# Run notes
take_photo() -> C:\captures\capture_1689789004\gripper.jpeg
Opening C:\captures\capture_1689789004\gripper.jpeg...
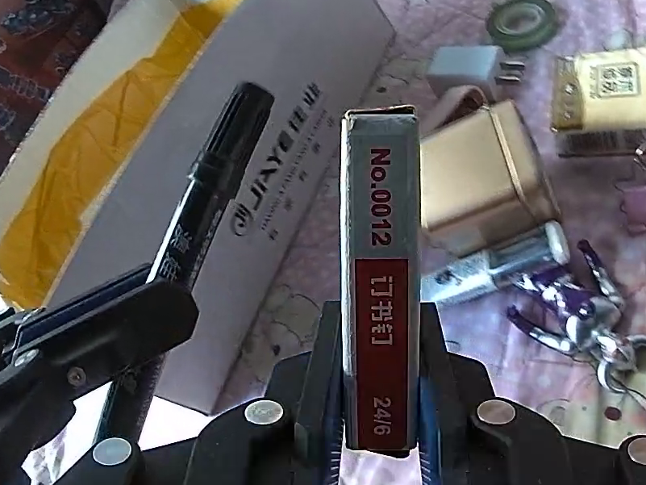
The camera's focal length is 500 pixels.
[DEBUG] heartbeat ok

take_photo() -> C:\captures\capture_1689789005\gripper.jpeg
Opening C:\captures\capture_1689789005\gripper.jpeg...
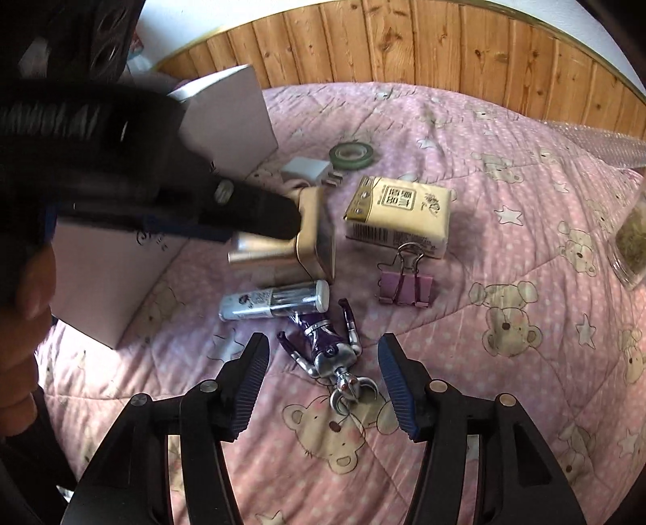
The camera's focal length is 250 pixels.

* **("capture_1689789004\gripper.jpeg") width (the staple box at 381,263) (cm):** 1.5
